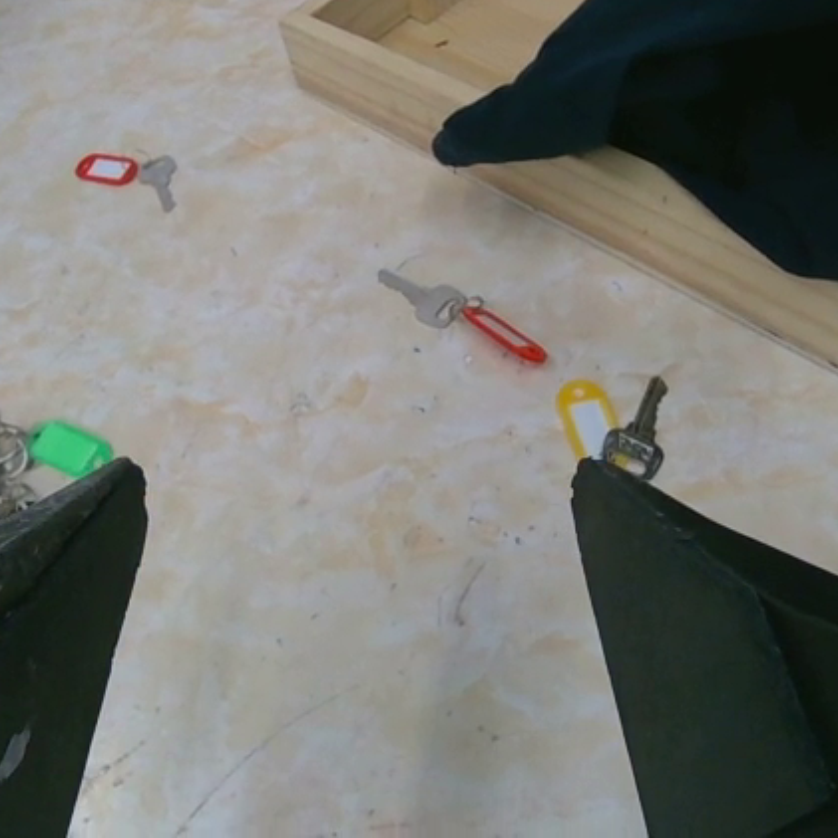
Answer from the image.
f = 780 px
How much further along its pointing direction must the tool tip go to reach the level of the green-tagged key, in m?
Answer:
0.137
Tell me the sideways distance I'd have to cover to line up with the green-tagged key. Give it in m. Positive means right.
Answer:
-0.155
